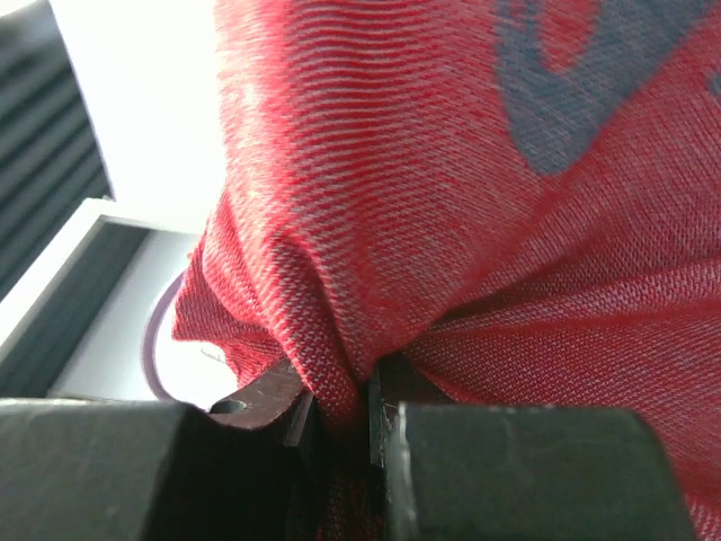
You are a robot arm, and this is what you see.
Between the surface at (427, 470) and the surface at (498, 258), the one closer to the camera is the surface at (427, 470).
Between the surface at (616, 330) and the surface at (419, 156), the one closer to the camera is the surface at (419, 156).
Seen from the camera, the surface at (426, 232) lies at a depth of 10.5cm.
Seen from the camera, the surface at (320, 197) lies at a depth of 9.3cm.
